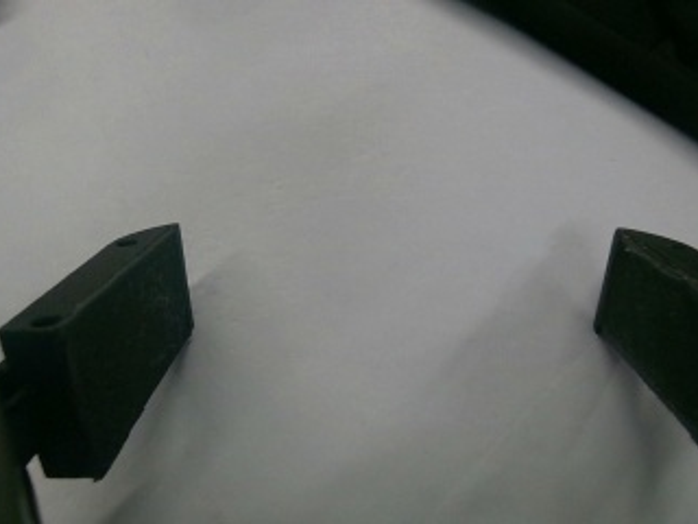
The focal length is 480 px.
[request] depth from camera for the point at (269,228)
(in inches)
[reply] 4.4 inches.
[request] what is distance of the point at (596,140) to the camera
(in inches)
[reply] 4.8 inches.
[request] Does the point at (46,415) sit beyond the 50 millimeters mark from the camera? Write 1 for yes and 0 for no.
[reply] 1
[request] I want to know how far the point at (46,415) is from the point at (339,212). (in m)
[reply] 0.071 meters.
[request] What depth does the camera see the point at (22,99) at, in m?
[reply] 0.129 meters.
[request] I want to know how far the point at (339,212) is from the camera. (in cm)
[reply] 11.4 centimeters.
